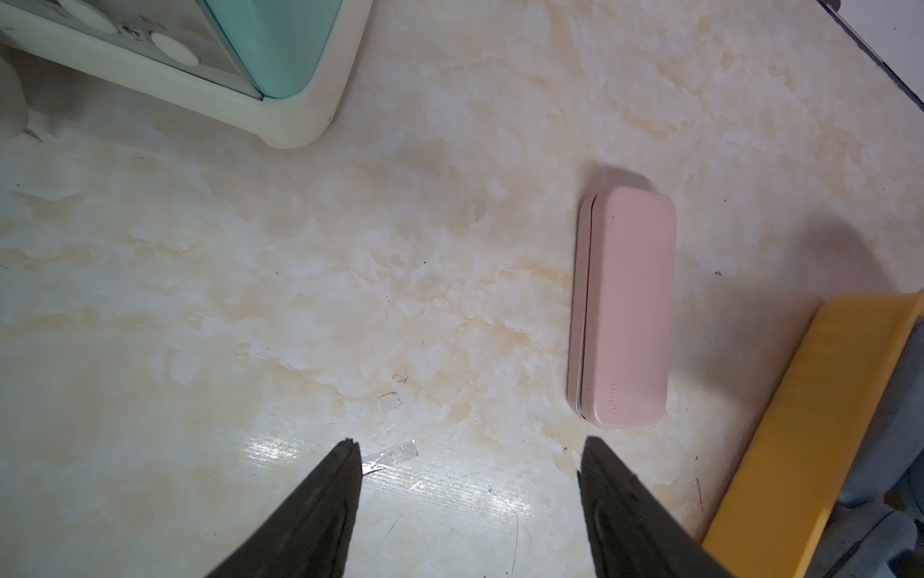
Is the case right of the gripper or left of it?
right
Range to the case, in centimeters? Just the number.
22
